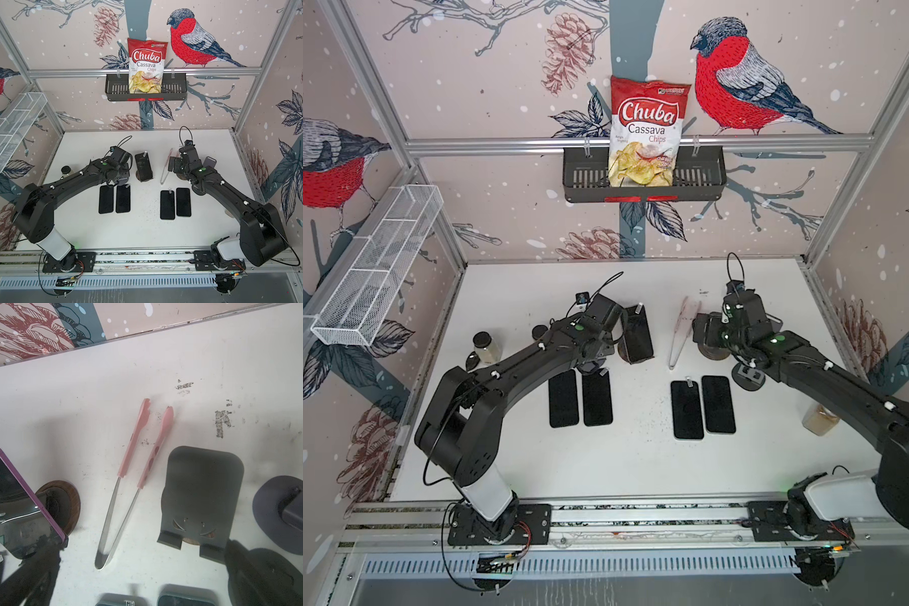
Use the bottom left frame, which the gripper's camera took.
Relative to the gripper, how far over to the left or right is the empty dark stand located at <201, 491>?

5.6 centimeters to the right

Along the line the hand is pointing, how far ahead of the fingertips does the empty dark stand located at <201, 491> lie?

About 6.7 centimeters

